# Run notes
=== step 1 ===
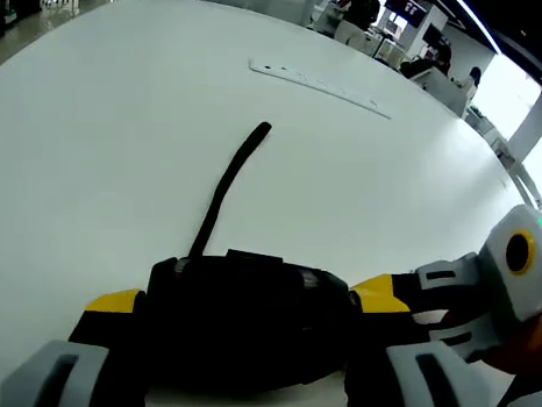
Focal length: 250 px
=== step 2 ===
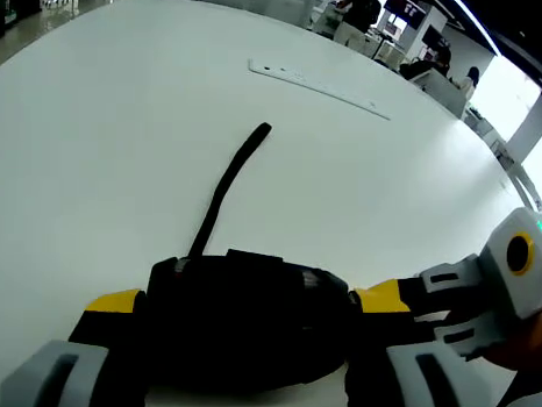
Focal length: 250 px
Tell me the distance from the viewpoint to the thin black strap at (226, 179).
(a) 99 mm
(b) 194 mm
b
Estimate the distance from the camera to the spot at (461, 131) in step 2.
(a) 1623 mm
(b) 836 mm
b
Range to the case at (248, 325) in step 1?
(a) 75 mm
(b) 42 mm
a
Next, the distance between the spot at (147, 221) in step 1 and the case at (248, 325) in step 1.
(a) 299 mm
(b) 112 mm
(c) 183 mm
b
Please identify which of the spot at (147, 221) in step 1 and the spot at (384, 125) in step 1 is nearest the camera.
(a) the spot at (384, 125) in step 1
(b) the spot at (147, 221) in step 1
b
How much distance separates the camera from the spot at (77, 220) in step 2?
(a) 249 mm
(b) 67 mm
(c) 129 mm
c
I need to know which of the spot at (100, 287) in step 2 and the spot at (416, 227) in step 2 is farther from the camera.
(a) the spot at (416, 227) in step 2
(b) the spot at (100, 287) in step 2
a
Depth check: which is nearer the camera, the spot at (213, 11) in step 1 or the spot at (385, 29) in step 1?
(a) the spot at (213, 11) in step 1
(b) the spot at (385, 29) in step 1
a
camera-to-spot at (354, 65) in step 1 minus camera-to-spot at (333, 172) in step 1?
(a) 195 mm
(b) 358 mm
b
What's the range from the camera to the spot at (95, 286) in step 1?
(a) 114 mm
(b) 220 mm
a
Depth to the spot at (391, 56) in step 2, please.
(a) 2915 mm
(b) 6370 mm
a
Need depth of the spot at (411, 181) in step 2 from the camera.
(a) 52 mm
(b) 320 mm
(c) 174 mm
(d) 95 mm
b
